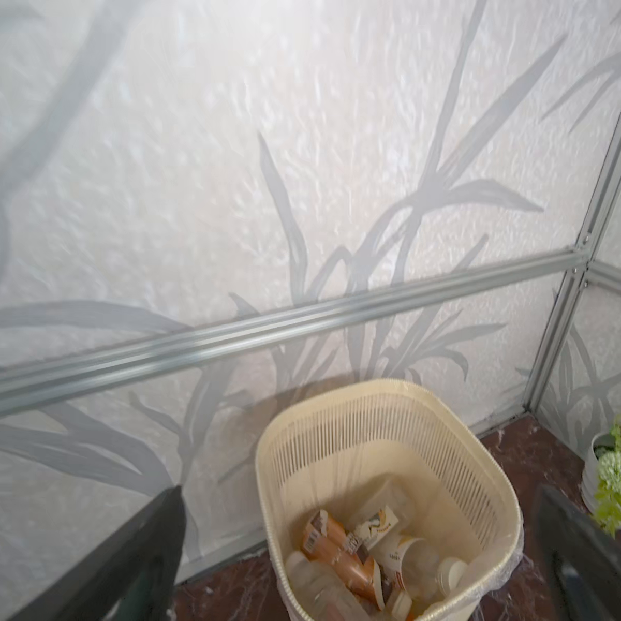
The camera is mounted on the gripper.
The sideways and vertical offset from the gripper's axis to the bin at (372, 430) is 1.0in right and 11.5in down.
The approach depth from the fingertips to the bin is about 12.8in.
